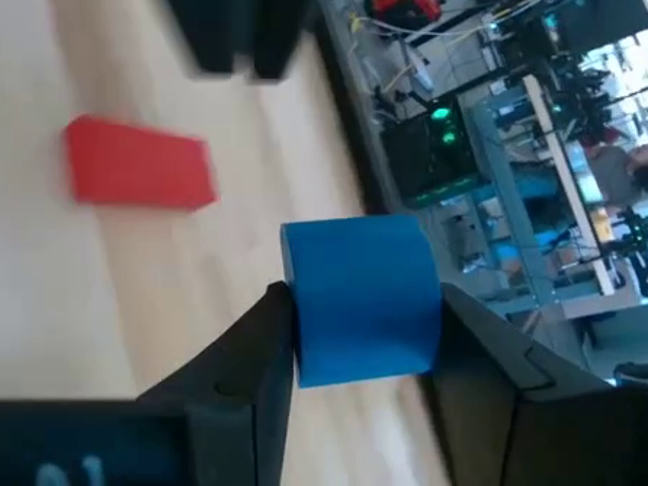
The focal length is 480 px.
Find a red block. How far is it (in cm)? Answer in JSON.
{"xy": [134, 165], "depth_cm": 18.2}
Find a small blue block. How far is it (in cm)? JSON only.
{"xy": [361, 268], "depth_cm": 9.7}
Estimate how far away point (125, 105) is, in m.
0.21
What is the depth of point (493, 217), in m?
2.86
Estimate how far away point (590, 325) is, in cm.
425.6
